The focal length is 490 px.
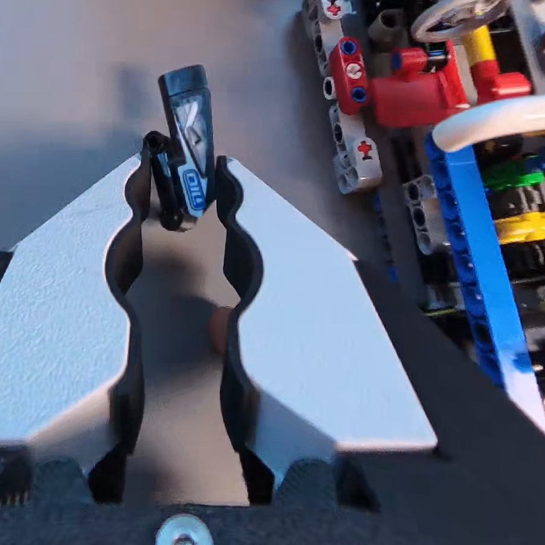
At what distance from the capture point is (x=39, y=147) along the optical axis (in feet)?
0.471

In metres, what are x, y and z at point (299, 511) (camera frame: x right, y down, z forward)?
(0.002, 0.025, 0.058)

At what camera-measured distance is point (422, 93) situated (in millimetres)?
155

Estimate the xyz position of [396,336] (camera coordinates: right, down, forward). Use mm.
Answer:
(18, 9, 85)

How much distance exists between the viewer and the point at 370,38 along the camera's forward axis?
6.52 inches

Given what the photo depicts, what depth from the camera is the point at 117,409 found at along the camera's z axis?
7.1cm

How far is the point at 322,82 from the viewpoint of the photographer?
0.564 feet

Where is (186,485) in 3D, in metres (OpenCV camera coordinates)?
(-0.028, 0.062, 0.153)

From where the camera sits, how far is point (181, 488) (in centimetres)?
15.3

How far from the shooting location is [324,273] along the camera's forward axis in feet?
0.310

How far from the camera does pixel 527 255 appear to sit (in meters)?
0.159

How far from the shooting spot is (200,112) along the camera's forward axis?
0.130m
